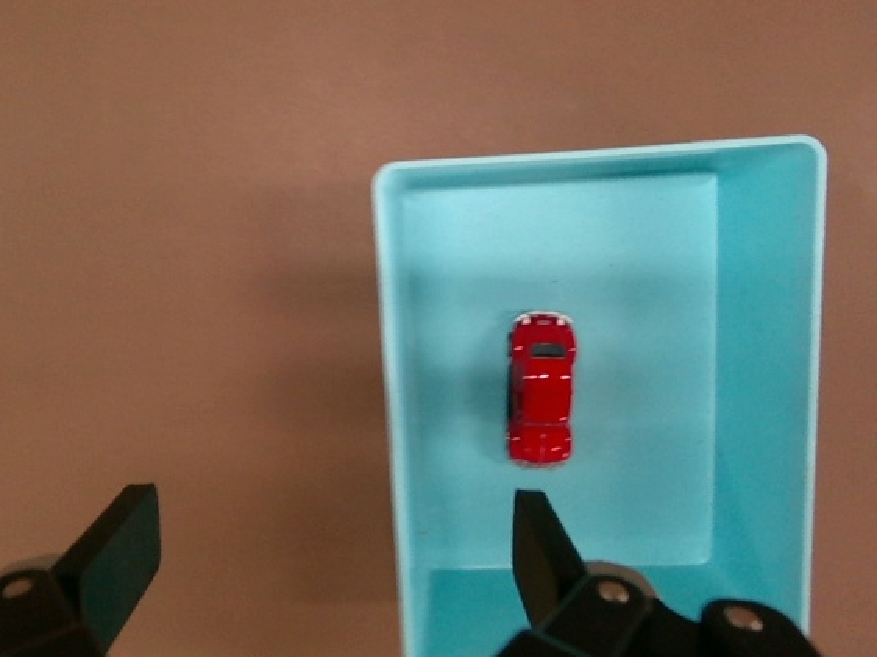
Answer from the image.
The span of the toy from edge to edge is 43 mm.
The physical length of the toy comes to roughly 107 mm.
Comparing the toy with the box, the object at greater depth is the toy.
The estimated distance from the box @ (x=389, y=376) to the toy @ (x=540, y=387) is 116 mm.
